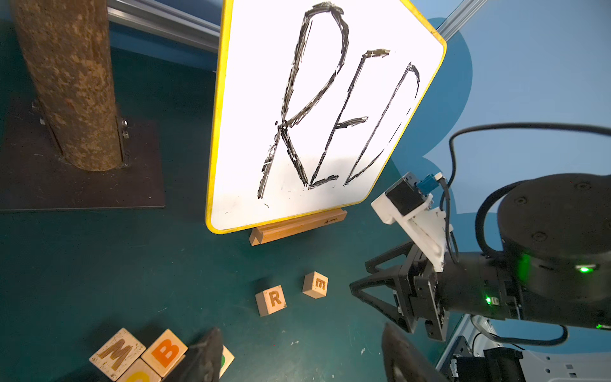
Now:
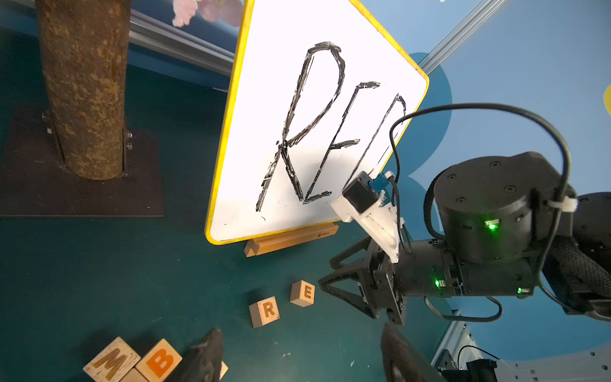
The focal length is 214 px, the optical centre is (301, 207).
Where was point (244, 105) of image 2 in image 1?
[236, 81]
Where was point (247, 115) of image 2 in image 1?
[240, 92]
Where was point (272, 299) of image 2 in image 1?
[278, 288]
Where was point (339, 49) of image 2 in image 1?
[341, 10]
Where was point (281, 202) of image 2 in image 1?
[285, 188]
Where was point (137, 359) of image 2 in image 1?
[142, 349]
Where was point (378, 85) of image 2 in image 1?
[387, 53]
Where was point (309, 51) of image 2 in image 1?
[307, 14]
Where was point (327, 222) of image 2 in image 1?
[335, 207]
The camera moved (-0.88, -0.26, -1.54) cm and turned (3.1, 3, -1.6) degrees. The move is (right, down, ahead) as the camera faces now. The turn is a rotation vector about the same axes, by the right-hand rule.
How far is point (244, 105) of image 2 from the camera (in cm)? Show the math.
Match in image 1: (236, 81)
Lens distortion: small, but non-square pixels can throw off triangulation
Depth ≈ 19.2 cm
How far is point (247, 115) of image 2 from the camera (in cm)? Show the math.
Match in image 1: (240, 92)
Lens distortion: small, but non-square pixels can throw off triangulation
Depth ≈ 19.9 cm
